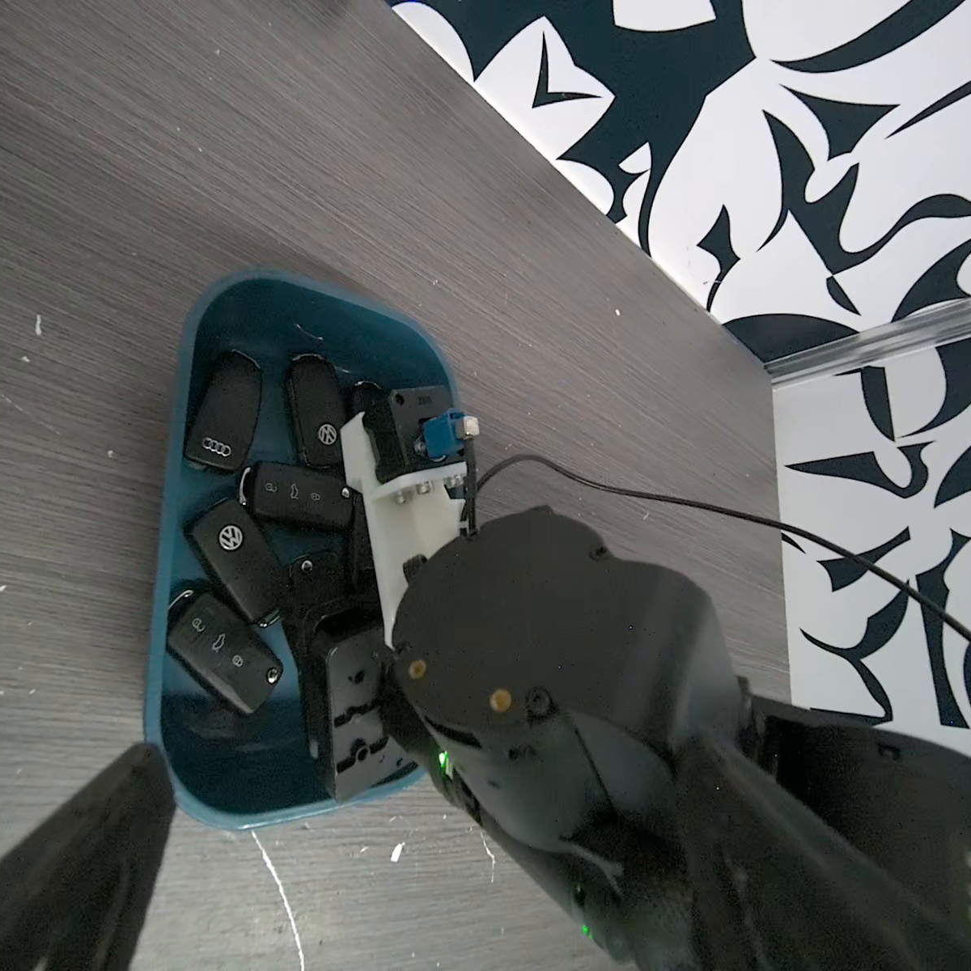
From the end effector fingertips to the car key at (217, 443) it is 23.0 cm.
